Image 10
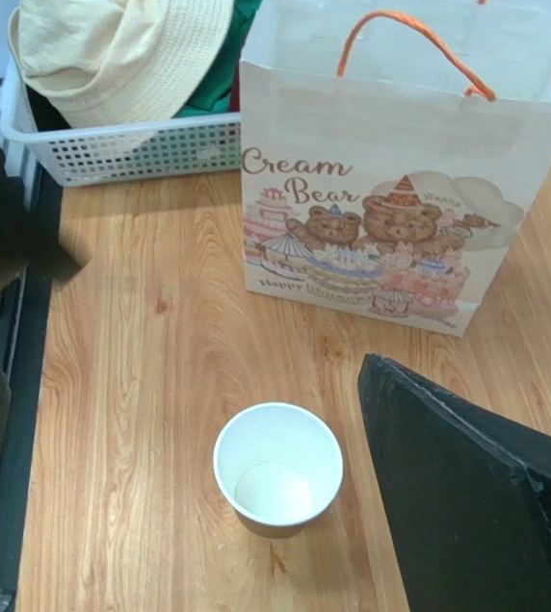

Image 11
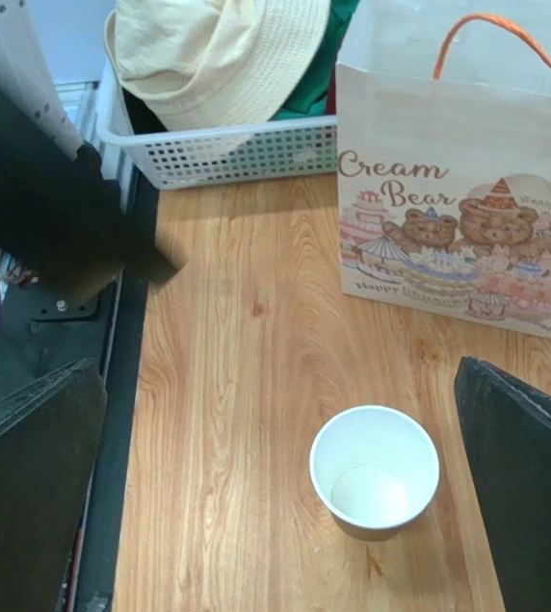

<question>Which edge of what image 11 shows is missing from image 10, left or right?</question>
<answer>left</answer>
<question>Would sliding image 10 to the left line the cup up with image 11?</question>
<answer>no</answer>
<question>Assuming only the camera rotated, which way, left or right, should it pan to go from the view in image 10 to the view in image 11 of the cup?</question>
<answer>left</answer>
